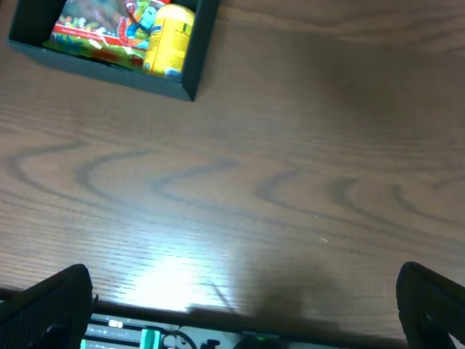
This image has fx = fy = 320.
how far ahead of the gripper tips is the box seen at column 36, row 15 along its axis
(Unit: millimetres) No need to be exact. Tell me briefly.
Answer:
348 mm more.
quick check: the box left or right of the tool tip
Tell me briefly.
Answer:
Confirmed: left.
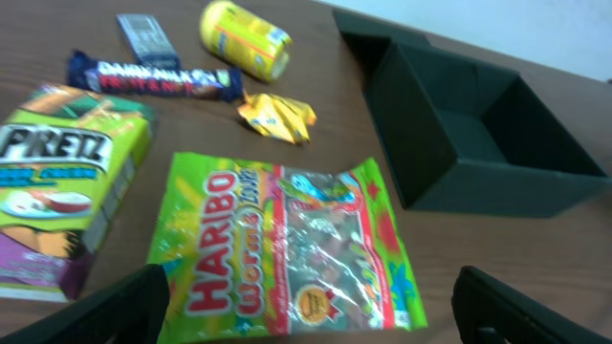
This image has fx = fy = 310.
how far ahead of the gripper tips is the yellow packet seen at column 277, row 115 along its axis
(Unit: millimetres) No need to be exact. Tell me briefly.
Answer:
216 mm more.
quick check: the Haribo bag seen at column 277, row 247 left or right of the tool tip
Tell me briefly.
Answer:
Confirmed: left.
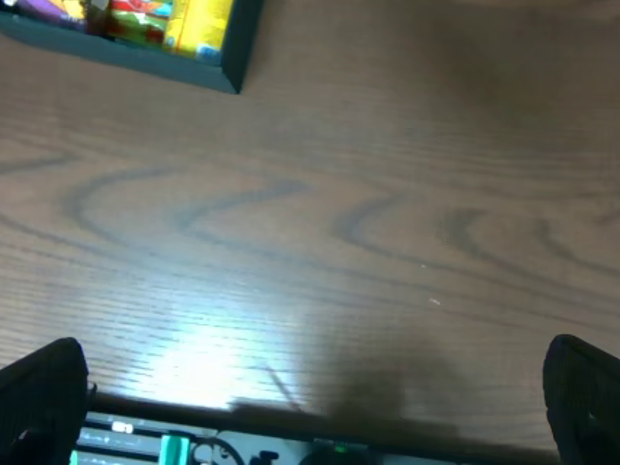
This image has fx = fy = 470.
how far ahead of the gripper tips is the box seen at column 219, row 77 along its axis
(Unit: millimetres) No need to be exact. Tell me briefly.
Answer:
304 mm more.
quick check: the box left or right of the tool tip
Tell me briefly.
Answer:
Confirmed: left.
